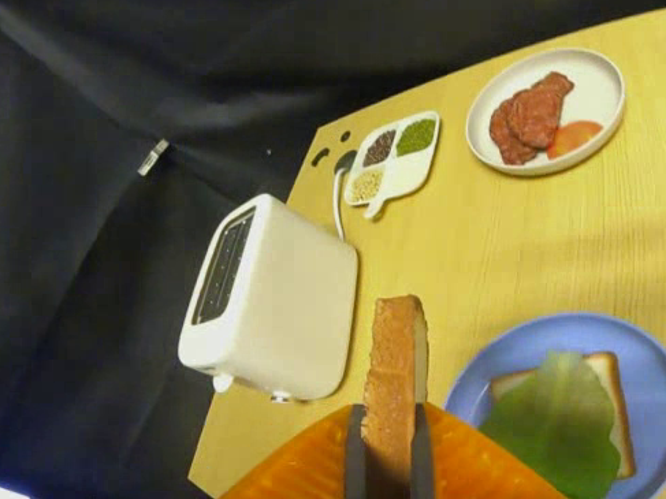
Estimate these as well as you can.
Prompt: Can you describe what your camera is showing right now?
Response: My orange gripper is holding a slice of bread over a wood-grain table set with a white toaster, a divided tray of seasonings, a dish of meat, and a blue plate with lettuce on bread.

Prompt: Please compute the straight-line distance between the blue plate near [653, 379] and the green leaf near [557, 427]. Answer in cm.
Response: 8.3

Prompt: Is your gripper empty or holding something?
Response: It's holding a slice of bread.

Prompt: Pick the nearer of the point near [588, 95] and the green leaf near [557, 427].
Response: green leaf

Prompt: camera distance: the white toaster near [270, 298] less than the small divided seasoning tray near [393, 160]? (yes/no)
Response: Yes.

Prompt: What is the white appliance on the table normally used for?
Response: It's a toaster, used for browning slices of bread.

